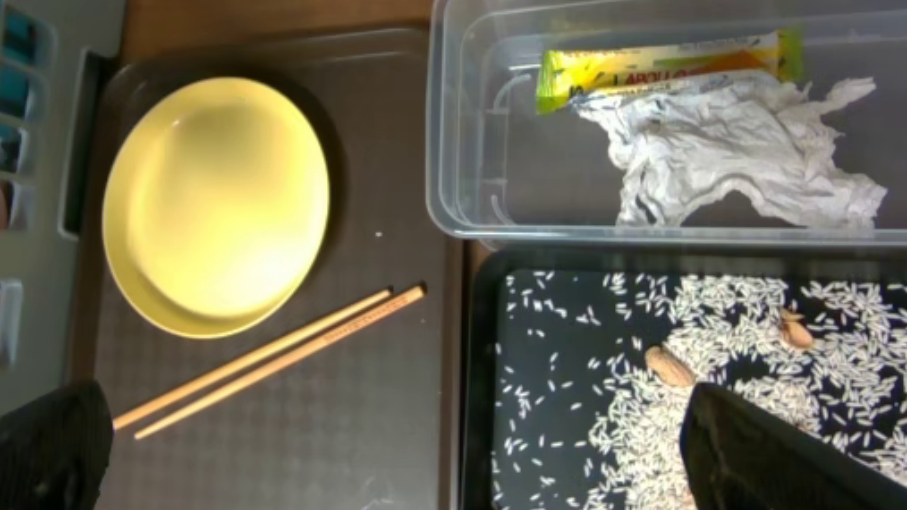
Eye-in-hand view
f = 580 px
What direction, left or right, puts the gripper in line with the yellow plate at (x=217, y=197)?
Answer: Left.
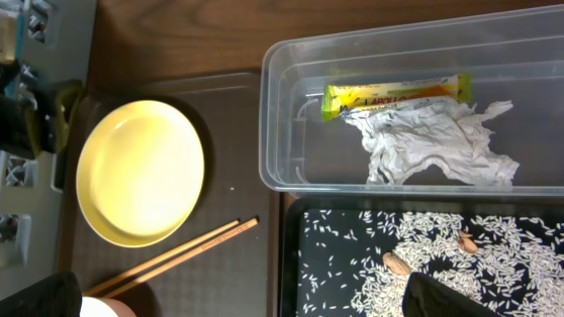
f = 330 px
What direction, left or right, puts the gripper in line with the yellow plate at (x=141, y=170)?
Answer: Left.
